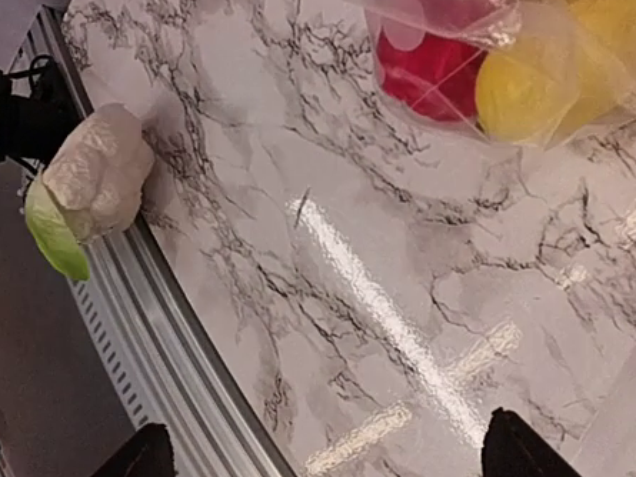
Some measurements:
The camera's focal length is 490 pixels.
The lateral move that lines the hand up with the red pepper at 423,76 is 4.8 cm to the right.
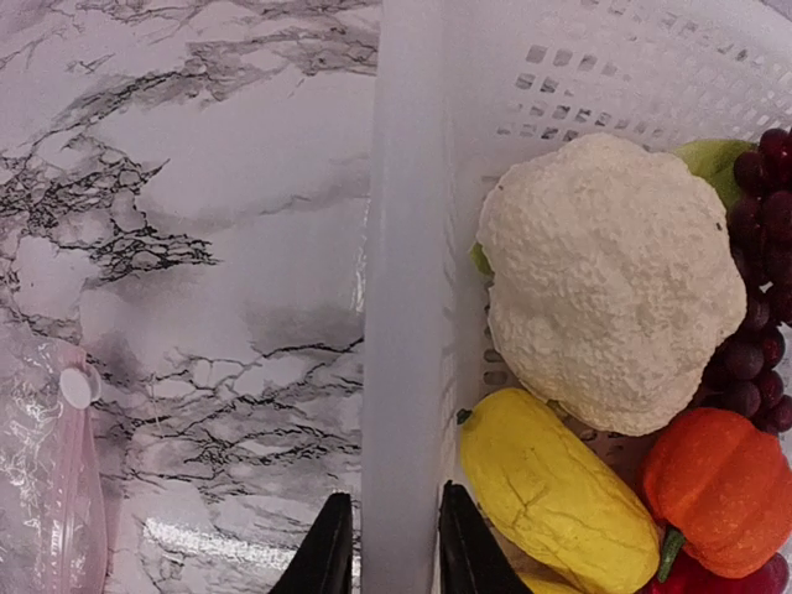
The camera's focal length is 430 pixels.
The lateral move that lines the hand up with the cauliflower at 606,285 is 6.2 cm to the right.
